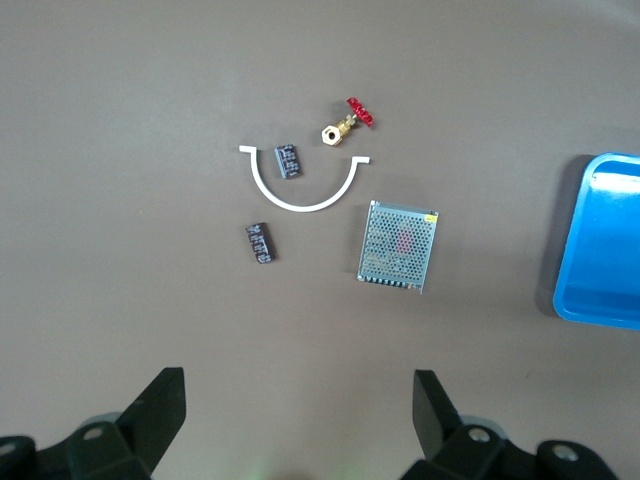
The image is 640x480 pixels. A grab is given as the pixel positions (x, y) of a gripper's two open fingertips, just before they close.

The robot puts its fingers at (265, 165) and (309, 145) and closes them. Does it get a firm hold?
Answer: Yes

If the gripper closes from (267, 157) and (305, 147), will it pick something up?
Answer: Yes

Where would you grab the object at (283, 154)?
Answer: [[274, 165], [303, 157]]

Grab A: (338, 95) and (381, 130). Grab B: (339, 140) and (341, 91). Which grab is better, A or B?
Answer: A

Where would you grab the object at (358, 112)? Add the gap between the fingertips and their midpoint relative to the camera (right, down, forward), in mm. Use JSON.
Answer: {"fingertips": [[349, 122], [367, 106]], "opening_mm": 36, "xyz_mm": [54, -197, 586]}

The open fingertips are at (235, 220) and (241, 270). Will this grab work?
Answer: No

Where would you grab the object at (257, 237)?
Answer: [[248, 246], [274, 237]]

